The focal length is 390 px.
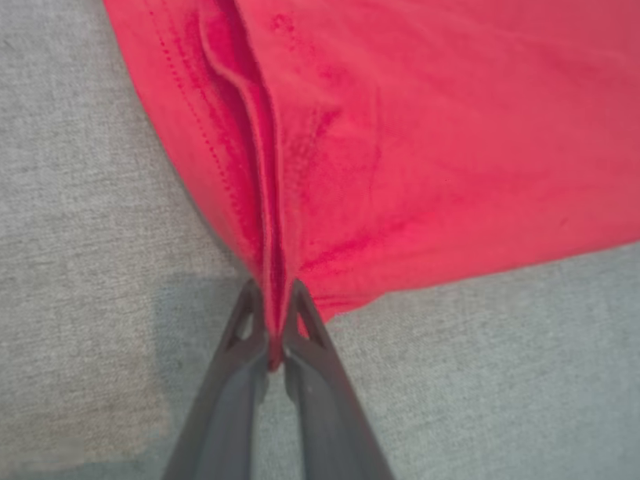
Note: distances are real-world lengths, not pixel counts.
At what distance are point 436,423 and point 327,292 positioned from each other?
0.068 m

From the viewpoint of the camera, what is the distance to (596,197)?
15.5cm

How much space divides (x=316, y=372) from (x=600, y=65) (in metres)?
0.174

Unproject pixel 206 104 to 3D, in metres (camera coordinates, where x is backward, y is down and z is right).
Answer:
(-0.111, -0.040, -0.034)

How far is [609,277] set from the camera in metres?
0.169

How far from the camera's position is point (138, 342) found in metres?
0.111

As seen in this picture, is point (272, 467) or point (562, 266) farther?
point (562, 266)

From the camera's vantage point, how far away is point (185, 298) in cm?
11.5

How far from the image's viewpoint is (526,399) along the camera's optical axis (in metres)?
0.155

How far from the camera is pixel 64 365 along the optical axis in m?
0.105

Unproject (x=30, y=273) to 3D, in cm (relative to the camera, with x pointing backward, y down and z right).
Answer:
(-10.4, 1.0, -8.4)

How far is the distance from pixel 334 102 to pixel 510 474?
0.154m

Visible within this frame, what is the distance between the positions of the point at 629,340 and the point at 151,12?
22.2 centimetres

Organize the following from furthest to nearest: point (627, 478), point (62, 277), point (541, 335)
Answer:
point (627, 478)
point (541, 335)
point (62, 277)

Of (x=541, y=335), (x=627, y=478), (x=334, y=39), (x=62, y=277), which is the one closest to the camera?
(x=62, y=277)

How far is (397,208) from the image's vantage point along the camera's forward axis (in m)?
0.129

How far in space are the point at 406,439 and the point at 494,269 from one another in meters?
0.068

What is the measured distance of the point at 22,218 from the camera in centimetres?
10.4

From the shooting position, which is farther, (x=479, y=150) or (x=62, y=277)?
(x=479, y=150)

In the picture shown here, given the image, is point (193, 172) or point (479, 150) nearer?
point (193, 172)

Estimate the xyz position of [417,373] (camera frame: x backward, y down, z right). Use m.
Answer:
(-0.140, 0.047, 0.034)

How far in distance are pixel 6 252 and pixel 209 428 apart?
88mm

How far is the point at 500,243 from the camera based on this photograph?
142 mm
